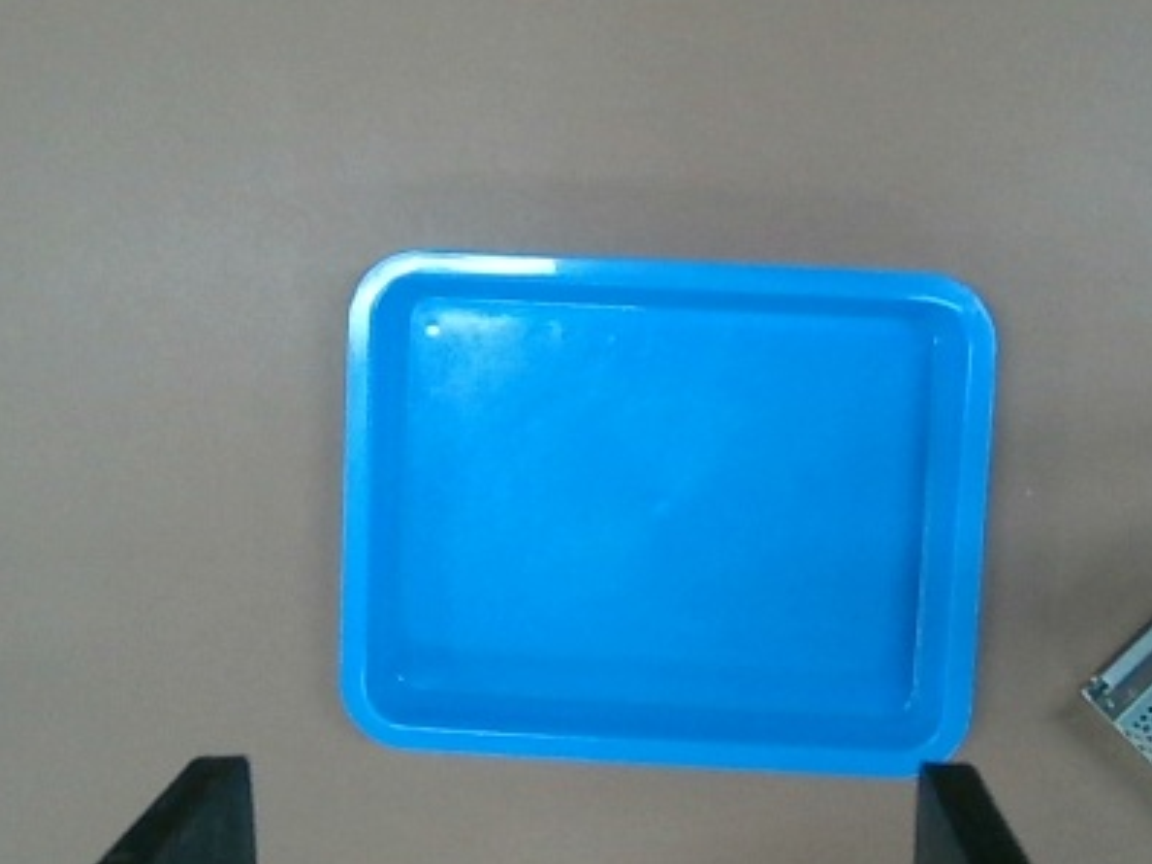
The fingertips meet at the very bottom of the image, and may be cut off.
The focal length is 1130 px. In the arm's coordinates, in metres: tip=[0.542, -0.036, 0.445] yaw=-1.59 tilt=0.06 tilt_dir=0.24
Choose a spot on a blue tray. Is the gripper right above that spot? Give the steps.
Blue tray: at (661, 516)
Where the gripper would land: (651, 491)
Offset right in the image ≈ 0.005 m
Offset up in the image ≈ -0.014 m
Image right, in the arm's axes = (cos(yaw), sin(yaw)) = (cos(-1.59), sin(-1.59)) = (-0.019, -1.000)
Image up, in the arm's axes = (-sin(yaw), cos(yaw)) = (1.000, -0.019)
Move = offset right · image right + offset up · image up = 0.005 · (-0.019, -1.000) + (-0.014) · (1.000, -0.019) = (-0.014, -0.005) m
New position = tip + move = (0.542, -0.036) + (-0.014, -0.005) = (0.528, -0.041) m
Distance to move = √((-0.014)² + (-0.005)²) = 0.015 m
Lined up (within 0.02 m)? 0.015 < 0.02, so yes
